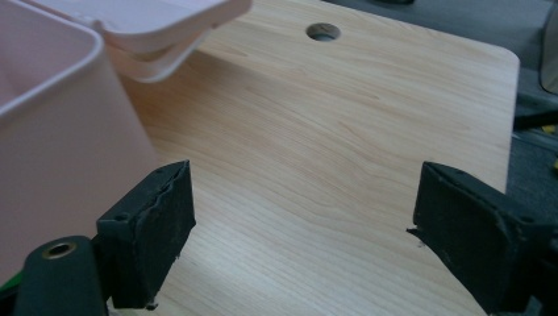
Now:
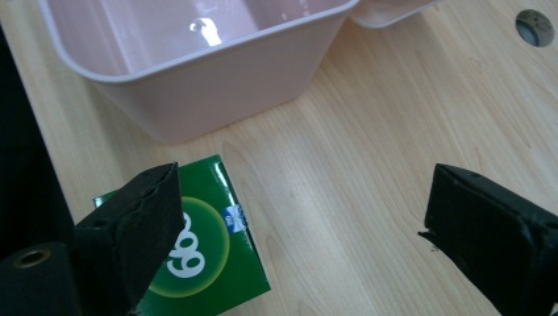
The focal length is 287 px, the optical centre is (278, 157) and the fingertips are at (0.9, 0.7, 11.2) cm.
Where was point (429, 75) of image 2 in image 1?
[267, 97]
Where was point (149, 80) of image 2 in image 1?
out of view
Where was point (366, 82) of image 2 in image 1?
[216, 129]
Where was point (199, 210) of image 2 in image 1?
out of view
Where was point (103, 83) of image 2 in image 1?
out of view
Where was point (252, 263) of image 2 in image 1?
out of view
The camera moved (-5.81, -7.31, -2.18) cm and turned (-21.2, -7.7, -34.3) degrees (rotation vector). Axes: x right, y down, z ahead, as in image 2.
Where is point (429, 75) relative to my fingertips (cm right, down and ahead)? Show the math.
Same point in image 1: (267, 97)
Lens distortion: small
Corrected for the turn = (267, 97) rotated by (21.2, 7.7, 34.3) degrees = (382, -6)
Disparity in y = -6 − 75 = -81 px
Pixels from centre = -6 − 157 = -163 px
Depth = (focal length × move down − pixels from centre × move ahead) ÷ disparity = (287 × (-7.31) − (-163) × (-2.18)) ÷ (-81) = (-2097.97 − 355.34) ÷ (-81) = -2453.31 ÷ (-81) = 30.3 cm
Right of the camera ≈ 16.0 cm
Down from the camera ≈ -8.8 cm
Offset = (right, down, depth) − fingertips = (16.0, -8.8, 30.3) − (0.9, 0.7, 11.2) = (15.1, -9.5, 19.1) cm
Would the fingertips close on that exact spot? no
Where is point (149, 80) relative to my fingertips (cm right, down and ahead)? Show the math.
Same point in image 1: out of view, so can't triangulate
Depth by eye ≈ 13.4 cm
Right of the camera = (x − centre x) × depth ÷ focal length = (149 − 278) × 13.4 ÷ 287 = -6.0 cm
Down from the camera = (y − centre y) × depth ÷ focal length = (80 − 157) × 13.4 ÷ 287 = -3.6 cm
Offset = (right, down, depth) − fingertips = (-6.0, -3.6, 13.4) − (0.9, 0.7, 11.2) = (-6.9, -4.3, 2.2) cm
Would the fingertips close on that exact spot? no
